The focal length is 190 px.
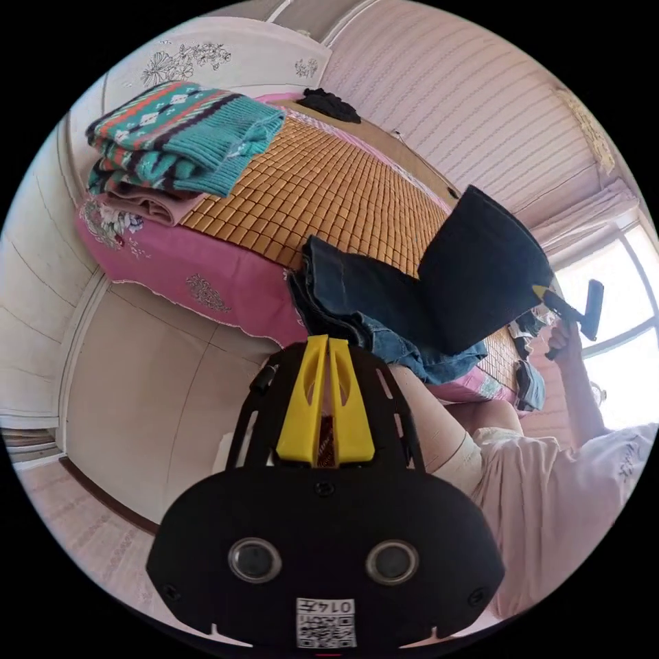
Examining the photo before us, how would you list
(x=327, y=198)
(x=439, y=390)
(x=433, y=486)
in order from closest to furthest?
(x=433, y=486) < (x=327, y=198) < (x=439, y=390)

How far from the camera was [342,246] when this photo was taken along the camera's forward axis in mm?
455

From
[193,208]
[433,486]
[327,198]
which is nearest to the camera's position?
[433,486]

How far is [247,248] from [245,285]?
0.267ft

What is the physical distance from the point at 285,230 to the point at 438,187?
161.3 cm

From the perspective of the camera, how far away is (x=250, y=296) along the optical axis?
412 millimetres

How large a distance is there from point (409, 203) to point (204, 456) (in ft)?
5.00

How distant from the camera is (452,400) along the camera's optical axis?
0.79 meters

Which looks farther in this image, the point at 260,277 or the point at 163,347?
the point at 163,347

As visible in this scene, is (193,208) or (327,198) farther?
(327,198)

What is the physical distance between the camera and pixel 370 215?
552 millimetres

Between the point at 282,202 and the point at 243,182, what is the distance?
132 mm

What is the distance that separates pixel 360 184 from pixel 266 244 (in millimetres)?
515

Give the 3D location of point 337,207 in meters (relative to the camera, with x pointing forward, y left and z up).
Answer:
(0.491, -0.017, 0.375)

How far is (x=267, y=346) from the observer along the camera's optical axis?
92.9 cm

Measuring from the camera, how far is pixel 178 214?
0.887 feet

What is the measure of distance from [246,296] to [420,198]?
105.6 cm

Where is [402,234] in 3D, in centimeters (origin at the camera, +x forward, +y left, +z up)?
(61.1, -25.4, 36.6)

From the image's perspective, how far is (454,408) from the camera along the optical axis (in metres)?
0.84

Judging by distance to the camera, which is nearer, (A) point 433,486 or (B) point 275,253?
(A) point 433,486

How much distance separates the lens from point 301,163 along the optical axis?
19.76 inches

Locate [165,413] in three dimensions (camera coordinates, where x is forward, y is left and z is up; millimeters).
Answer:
(645, 759, -352)

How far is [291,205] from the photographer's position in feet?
1.38
